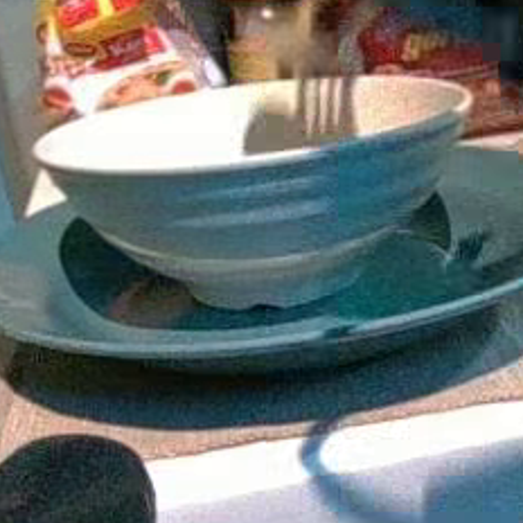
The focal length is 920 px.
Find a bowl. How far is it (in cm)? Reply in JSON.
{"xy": [215, 188], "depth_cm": 28.3}
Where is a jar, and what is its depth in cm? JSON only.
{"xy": [260, 3], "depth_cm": 61.1}
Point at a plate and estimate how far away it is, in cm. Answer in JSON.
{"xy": [510, 217], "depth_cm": 38.3}
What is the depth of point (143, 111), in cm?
39.2
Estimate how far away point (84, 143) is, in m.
0.363
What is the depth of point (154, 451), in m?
0.275
